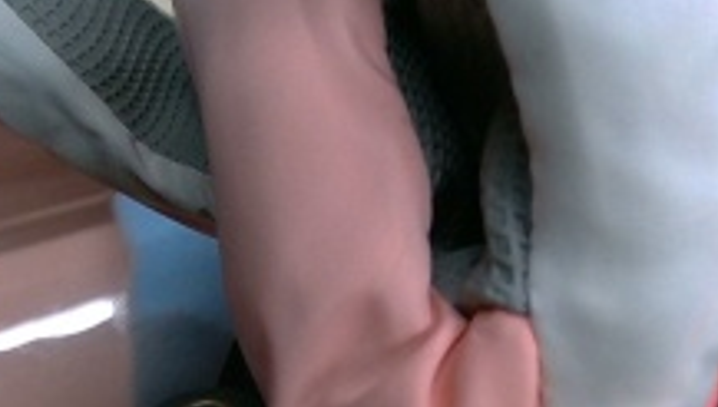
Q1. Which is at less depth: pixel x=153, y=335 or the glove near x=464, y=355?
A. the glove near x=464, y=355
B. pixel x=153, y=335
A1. A

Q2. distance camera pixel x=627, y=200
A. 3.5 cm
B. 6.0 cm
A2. B

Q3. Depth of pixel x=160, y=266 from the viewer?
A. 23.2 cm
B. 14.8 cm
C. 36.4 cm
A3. A

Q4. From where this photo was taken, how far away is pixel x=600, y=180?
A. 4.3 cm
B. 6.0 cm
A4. B

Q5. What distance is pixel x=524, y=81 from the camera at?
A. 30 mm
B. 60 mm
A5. B

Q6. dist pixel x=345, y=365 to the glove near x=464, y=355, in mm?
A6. 11 mm

